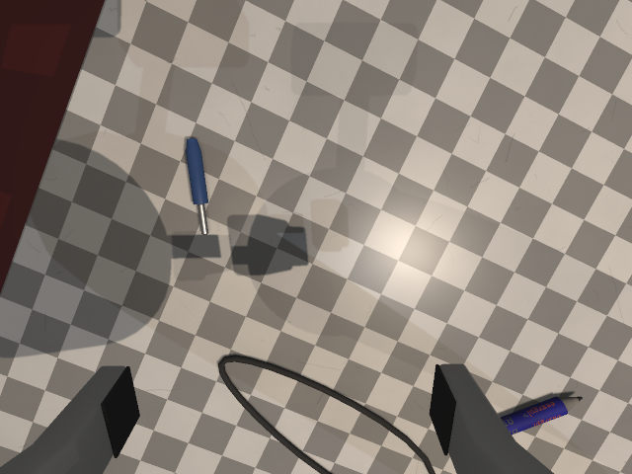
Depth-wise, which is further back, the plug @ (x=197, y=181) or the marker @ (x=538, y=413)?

The marker.

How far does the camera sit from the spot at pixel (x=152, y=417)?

24.2 cm.

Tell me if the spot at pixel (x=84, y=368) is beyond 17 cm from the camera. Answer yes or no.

Yes.

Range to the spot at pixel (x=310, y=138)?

21.9 cm.

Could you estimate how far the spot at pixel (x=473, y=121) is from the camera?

22.2 cm.

